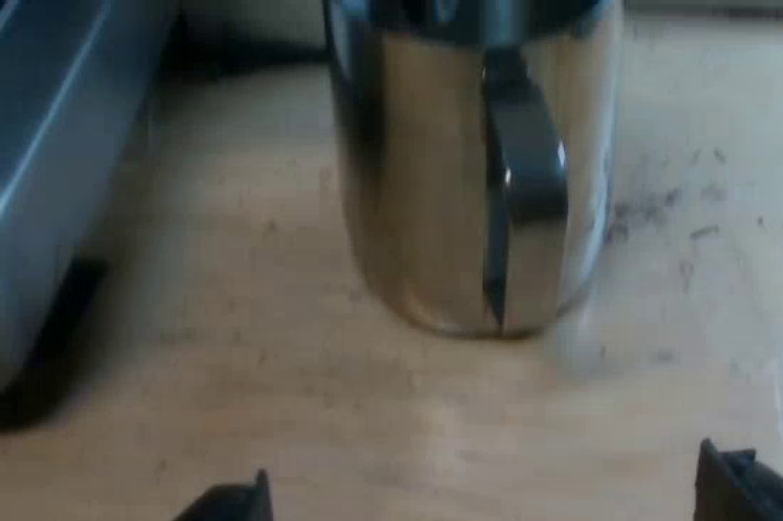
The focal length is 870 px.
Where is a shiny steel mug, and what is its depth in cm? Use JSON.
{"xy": [471, 154], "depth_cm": 20.1}
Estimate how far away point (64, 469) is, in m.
0.23
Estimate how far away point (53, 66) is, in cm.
24.8
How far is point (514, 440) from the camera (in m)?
0.23
